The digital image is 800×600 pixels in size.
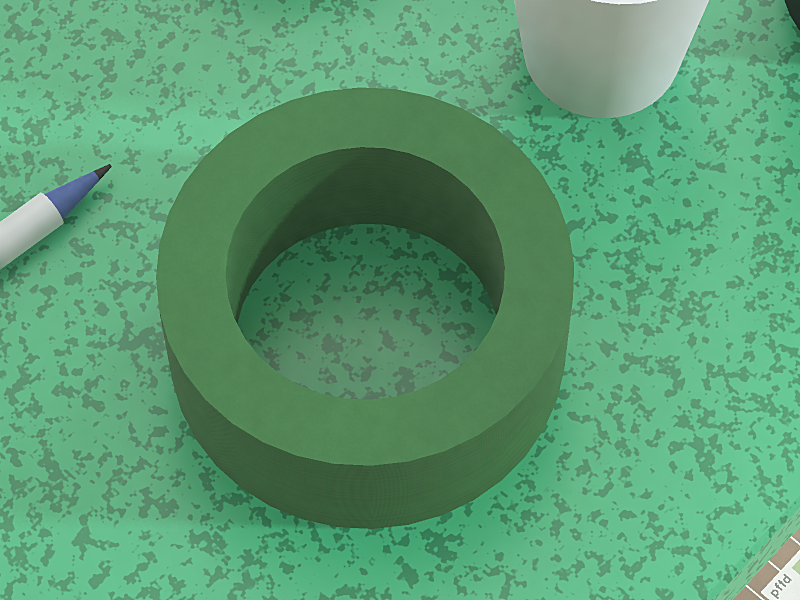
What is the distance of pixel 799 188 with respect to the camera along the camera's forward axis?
85.8cm

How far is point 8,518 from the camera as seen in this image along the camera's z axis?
81.5 cm

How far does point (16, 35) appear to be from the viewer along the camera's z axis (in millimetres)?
880

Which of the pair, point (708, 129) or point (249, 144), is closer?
point (249, 144)

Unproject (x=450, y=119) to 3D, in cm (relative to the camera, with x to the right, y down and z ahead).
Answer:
(1.4, -5.0, 81.4)

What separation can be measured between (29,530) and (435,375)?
123 mm

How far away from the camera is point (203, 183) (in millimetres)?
805

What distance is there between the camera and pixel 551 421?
2.714 ft

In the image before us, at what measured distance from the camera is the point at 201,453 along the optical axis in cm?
82.4

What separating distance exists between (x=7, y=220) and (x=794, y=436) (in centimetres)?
23.4

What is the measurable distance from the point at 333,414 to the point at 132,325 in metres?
0.090

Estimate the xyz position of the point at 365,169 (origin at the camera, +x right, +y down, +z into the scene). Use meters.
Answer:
(-0.010, -0.037, 0.822)

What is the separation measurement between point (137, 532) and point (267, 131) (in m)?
0.117

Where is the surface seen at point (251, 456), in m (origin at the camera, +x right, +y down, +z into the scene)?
(-0.040, 0.042, 0.789)

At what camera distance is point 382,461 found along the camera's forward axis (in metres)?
0.771

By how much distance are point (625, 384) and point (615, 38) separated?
9.9 cm

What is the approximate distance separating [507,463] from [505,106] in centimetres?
11.8

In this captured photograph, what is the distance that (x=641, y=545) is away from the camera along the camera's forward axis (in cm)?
81.2

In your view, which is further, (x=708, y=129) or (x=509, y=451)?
(x=708, y=129)

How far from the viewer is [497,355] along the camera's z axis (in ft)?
2.570
